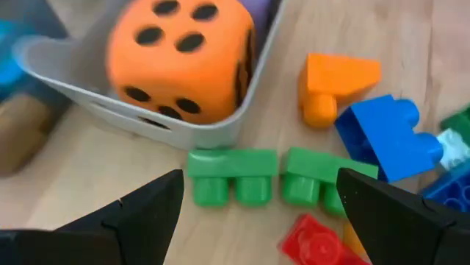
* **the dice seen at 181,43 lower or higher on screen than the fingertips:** higher
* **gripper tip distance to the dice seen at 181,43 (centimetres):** 8.7
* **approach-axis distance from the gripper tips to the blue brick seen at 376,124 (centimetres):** 7.7
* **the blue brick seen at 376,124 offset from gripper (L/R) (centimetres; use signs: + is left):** -9.6
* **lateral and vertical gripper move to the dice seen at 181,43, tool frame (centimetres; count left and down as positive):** (4.2, -5.8)
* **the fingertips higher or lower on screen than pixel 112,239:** higher
